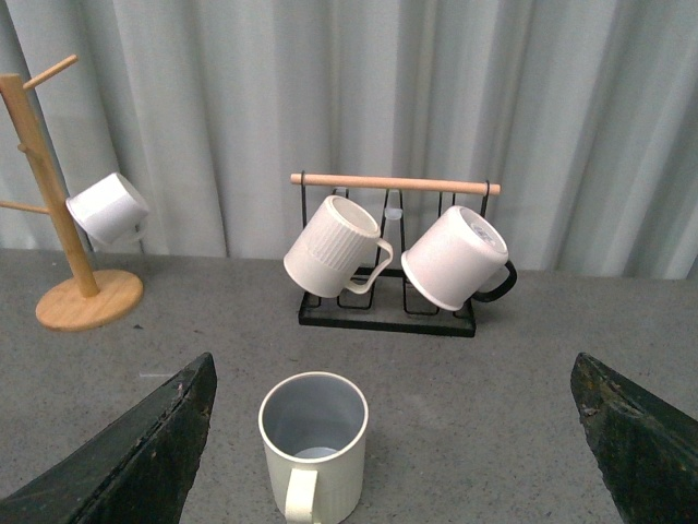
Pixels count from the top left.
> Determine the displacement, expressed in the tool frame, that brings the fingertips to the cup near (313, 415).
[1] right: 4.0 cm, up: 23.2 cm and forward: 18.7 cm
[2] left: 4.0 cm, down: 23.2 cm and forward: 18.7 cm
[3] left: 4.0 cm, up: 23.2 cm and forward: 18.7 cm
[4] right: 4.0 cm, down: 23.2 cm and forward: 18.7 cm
2
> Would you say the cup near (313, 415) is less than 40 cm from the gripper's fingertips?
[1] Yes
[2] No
1
